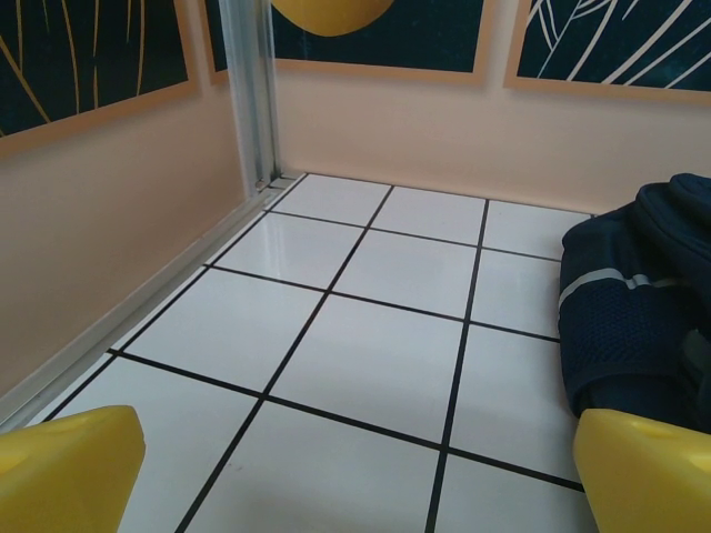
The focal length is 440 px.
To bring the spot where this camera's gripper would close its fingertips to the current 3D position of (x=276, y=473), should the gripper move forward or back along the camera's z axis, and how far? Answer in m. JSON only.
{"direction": "forward", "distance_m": 0.112}

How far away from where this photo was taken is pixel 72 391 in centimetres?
24.3

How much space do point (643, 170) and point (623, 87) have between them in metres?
0.082

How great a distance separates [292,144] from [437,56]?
0.627 feet

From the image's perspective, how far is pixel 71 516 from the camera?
0.241 feet

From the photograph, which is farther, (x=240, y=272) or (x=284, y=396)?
(x=240, y=272)

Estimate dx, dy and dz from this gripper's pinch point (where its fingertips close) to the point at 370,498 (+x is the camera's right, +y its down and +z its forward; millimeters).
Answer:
(6, 69, 102)

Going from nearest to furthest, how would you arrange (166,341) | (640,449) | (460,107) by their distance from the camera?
(640,449) < (166,341) < (460,107)

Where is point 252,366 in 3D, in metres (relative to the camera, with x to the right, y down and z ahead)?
(-0.060, 0.058, 0.260)

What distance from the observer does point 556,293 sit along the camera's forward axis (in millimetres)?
322

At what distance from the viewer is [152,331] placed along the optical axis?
0.934 ft

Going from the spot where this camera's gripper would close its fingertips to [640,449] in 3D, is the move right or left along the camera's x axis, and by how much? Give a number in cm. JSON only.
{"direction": "right", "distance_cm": 4.8}

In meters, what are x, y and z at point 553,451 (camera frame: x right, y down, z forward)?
(0.099, 0.090, 0.216)

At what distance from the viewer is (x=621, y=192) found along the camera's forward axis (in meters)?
0.434

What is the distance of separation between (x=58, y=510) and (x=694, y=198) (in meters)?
0.318

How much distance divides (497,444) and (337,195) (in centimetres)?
30.2

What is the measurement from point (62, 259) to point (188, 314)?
94mm

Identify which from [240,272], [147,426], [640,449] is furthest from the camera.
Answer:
[240,272]

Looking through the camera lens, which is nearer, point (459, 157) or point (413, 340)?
point (413, 340)

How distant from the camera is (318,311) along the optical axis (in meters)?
0.306

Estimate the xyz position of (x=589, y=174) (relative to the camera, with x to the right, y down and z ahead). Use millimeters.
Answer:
(236, -94, 436)

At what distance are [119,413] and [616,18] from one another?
0.465 metres

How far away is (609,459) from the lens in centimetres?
8.3

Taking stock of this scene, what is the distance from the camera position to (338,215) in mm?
421

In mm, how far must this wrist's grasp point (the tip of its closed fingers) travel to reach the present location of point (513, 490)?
144

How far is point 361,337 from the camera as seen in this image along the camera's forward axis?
28.3 cm

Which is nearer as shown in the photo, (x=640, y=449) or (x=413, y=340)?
(x=640, y=449)
